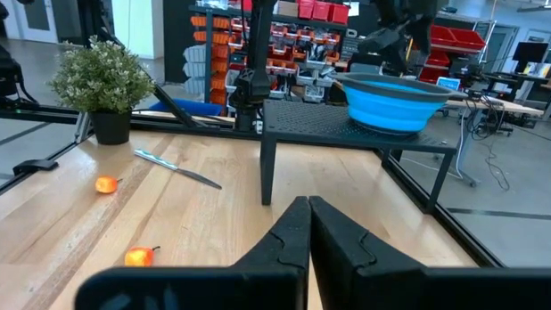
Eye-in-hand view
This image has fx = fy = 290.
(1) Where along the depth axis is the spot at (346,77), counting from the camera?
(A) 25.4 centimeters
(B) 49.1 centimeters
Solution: (B)
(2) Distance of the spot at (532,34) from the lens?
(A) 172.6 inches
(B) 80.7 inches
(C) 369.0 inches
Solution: (A)
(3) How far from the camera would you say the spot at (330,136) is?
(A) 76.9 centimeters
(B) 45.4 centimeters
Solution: (B)
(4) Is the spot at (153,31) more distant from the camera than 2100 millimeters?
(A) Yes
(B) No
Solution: (A)
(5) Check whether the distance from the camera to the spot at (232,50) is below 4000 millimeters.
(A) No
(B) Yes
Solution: (B)
